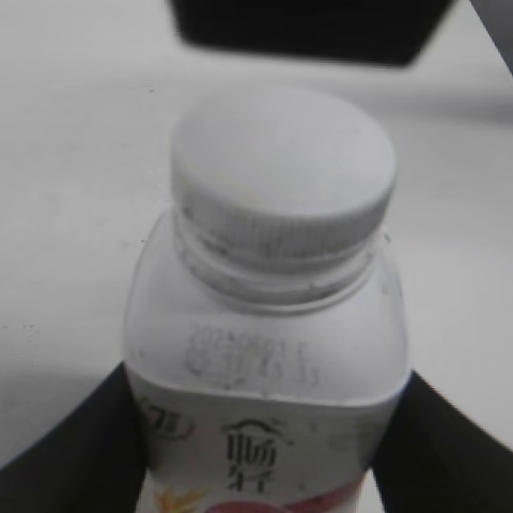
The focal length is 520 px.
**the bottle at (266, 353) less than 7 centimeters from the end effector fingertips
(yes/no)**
yes

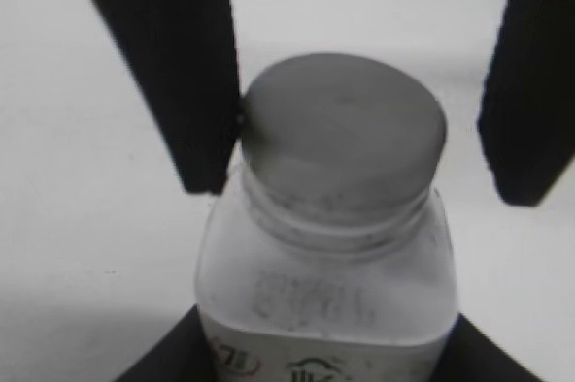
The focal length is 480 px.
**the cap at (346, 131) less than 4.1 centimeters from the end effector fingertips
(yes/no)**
no

